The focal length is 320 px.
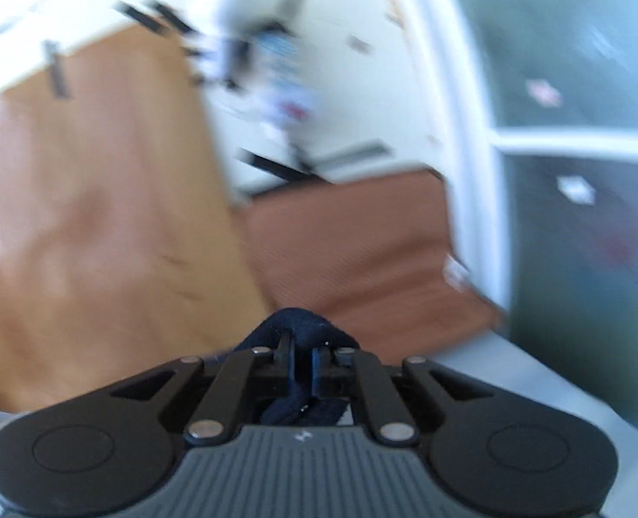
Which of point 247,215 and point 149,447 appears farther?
point 247,215

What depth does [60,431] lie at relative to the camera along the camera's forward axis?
1.69 inches

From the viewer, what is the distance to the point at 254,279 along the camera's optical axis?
19.20 inches

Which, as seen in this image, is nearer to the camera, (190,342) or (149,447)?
(149,447)

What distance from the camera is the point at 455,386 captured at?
0.077 meters

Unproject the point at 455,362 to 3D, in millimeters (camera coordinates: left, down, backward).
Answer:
(-175, 130, -372)

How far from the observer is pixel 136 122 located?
1.245 ft

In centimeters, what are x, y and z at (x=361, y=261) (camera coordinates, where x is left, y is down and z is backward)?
(-6.8, 0.4, -51.9)

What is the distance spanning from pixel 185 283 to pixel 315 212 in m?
0.228

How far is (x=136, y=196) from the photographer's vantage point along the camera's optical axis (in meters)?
0.413

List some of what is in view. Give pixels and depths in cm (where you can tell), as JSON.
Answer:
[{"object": "brown mat", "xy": [352, 241], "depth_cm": 50.8}, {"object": "navy garment", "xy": [298, 323]}]

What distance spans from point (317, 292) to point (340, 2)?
1.575 ft

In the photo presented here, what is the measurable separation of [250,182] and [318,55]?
0.223m

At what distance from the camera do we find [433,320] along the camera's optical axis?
453 millimetres

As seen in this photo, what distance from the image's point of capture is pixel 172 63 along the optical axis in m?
0.368

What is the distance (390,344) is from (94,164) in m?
0.502

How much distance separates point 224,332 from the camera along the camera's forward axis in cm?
50.1

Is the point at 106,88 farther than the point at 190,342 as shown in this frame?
No
